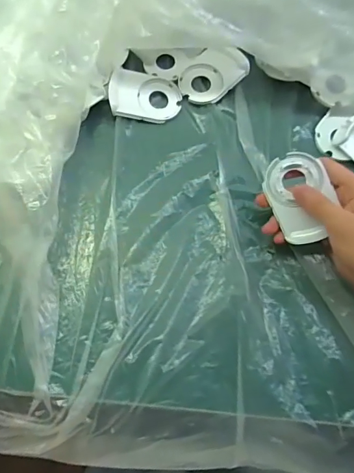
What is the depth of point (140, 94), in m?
0.463
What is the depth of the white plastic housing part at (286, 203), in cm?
38.2
